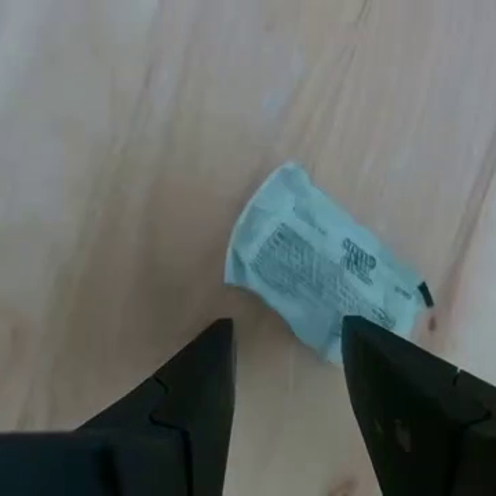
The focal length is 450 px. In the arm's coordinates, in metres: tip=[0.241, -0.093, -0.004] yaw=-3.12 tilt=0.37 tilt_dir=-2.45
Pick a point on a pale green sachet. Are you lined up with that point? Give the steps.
Pale green sachet: pixel (327, 280)
Spot straight below the gripper: (275, 323)
Gap right in the image: about 0.014 m
Gap up in the image: about 0.011 m
Image right, in the arm's axes = (cos(yaw), sin(yaw)) = (cos(-3.12), sin(-3.12)) = (-1.000, -0.022)
Image up, in the arm's axes = (-sin(yaw), cos(yaw)) = (0.022, -1.000)
Move = gap right * image right + gap up * image up = 0.014 * (-1.000, -0.022) + 0.011 * (0.022, -1.000) = (-0.014, -0.011) m
Target = tip + move = (0.241, -0.093) + (-0.014, -0.011) = (0.227, -0.104) m
Length of the move = sqrt((-0.014)^2 + (-0.011)^2) = 0.018 m
Lined up (within 0.02 m)? 0.018 < 0.02, so yes
